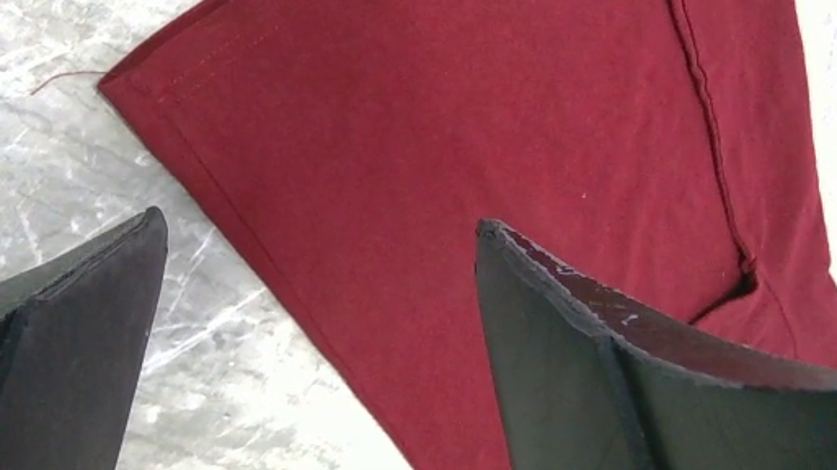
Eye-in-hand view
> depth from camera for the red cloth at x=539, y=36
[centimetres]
approx. 32.3 cm
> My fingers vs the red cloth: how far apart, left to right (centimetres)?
right by 10.3 cm
